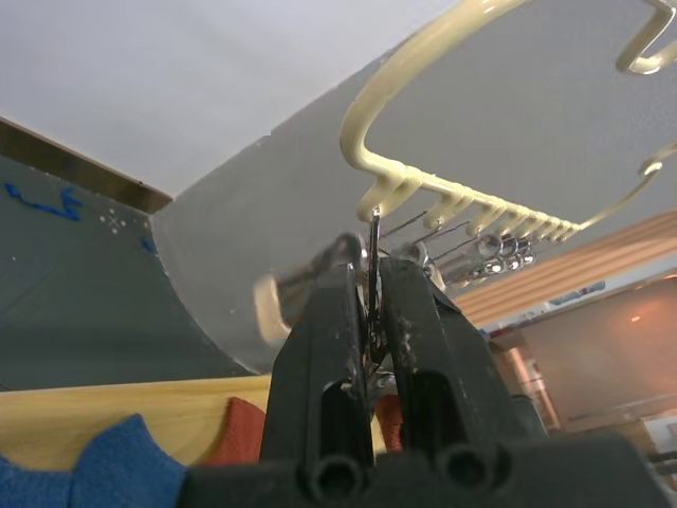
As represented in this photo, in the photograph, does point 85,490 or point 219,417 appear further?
point 219,417

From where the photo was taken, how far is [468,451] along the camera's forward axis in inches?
2.06

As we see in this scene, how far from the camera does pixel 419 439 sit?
0.204 feet

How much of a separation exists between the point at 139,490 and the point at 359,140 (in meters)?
0.28

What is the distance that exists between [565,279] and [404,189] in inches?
18.40

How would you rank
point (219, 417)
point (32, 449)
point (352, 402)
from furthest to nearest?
1. point (219, 417)
2. point (32, 449)
3. point (352, 402)

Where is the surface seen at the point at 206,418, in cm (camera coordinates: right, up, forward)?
(-10.3, -12.8, 31.7)

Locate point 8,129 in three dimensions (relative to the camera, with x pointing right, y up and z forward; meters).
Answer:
(-0.695, 0.257, 0.858)

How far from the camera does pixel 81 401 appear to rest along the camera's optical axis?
0.25 meters

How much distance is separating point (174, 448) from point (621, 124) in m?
0.82

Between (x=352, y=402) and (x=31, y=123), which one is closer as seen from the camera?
(x=352, y=402)

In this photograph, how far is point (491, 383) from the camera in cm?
6.3

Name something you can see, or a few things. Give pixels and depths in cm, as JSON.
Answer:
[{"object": "grey metal clip", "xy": [372, 277], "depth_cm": 9.7}]

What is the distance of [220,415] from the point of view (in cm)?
33.0

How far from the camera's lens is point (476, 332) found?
70 mm

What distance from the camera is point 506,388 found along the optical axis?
0.06 m

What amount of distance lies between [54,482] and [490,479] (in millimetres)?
267

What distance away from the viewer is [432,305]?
74mm
